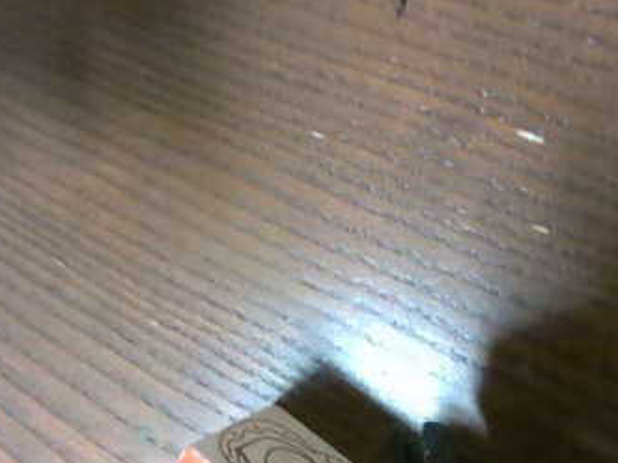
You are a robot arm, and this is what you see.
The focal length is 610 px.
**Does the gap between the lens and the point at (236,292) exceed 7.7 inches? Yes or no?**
No

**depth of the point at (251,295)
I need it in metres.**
About 0.136 metres

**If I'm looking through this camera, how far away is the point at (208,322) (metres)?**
About 0.141 metres

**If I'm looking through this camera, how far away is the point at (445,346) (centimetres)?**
About 11.7 centimetres

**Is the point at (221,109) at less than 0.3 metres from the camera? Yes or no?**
Yes

